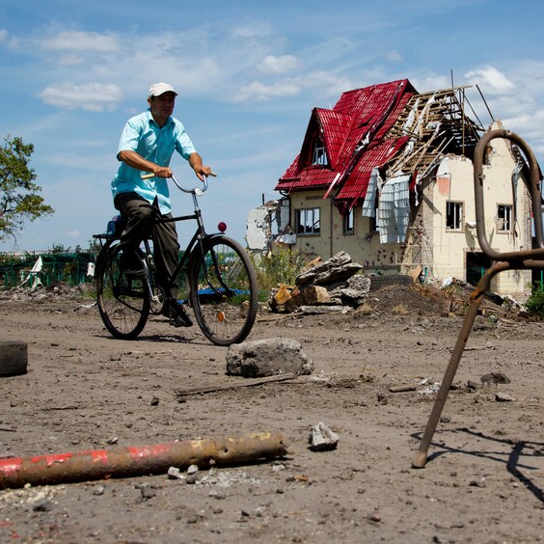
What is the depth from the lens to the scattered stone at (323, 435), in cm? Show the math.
Opposite edges: (309, 437), (339, 437)
Physical span across the line of sight ≈ 13.7 cm
Apparent span = 339 - 309 = 30 px
Focal length ≈ 780 px
Distance = focal length * physical span / apparent span = 780 * 13.7 / 30 = 356.2 cm
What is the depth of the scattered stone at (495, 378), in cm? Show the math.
Opposite edges: (480, 380), (510, 379)
Physical span across the line of sight ≈ 21.4 cm
Apparent span = sqrt((510 - 480)^2 + (380 - 379)^2) = 30 px
Distance = focal length * physical span / apparent span = 780 * 21.4 / 30 = 556.4 cm
